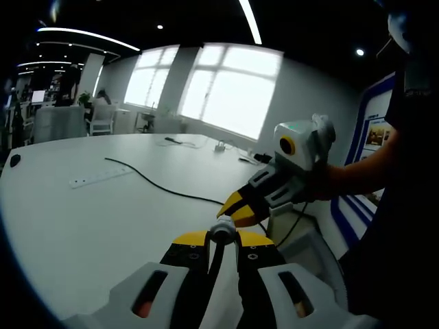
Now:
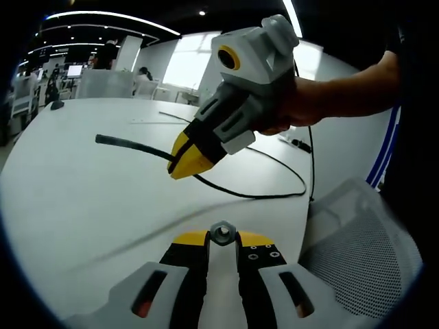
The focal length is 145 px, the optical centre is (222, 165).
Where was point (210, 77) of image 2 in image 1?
[169, 95]
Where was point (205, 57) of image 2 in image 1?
[163, 73]
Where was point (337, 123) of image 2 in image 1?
hidden
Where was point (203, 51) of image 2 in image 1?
[162, 66]
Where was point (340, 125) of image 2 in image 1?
hidden
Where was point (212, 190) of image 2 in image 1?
hidden
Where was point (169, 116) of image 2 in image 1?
[114, 163]
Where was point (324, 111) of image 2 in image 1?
moved
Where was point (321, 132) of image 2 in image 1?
hidden
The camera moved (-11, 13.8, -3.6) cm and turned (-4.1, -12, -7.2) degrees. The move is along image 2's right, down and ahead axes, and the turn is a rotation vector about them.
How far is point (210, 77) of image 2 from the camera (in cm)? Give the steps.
In image 1: (169, 95)
Lens distortion: too large to triangulate
Estimated depth ≈ 308.3 cm
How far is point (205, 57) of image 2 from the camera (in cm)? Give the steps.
In image 1: (163, 73)
Lens distortion: too large to triangulate
Estimated depth ≈ 309.7 cm
